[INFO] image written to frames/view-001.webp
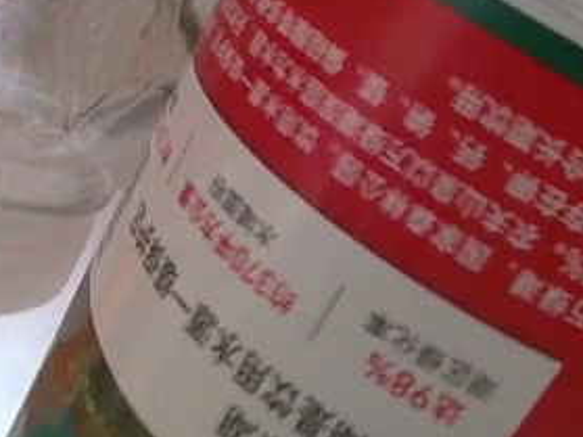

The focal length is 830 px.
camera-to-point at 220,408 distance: 6.5 centimetres
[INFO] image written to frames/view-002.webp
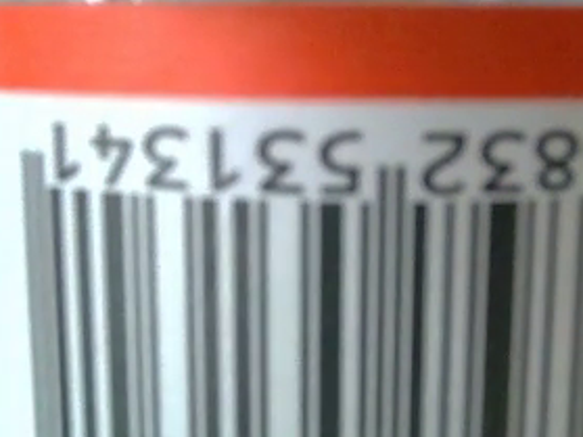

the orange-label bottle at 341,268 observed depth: 5.0 centimetres
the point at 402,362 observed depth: 5.0 centimetres
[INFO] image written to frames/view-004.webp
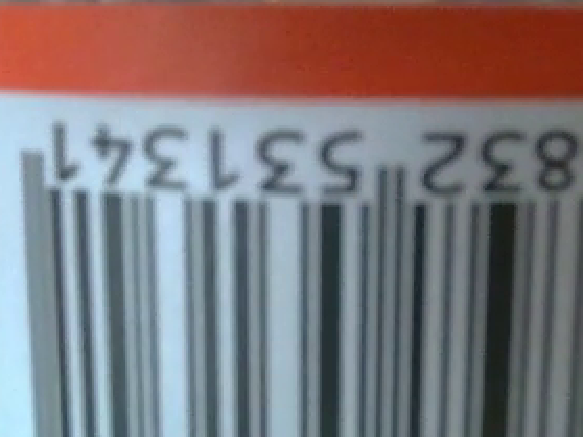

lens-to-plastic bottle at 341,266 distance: 4.8 centimetres
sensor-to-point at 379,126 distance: 4.6 centimetres
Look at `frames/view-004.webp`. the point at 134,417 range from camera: 5.1 centimetres
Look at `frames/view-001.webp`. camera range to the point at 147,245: 7.1 centimetres
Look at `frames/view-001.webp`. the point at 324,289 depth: 5.9 centimetres
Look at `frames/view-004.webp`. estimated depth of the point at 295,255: 4.8 centimetres
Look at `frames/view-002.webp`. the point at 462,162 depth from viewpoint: 4.8 centimetres
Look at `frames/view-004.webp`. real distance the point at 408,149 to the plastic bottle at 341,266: 0.8 centimetres
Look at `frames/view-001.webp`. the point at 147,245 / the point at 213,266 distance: 0.9 centimetres
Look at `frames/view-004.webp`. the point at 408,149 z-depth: 4.6 centimetres
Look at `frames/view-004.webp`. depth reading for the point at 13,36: 4.9 centimetres
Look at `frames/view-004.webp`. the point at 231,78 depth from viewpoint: 4.6 centimetres
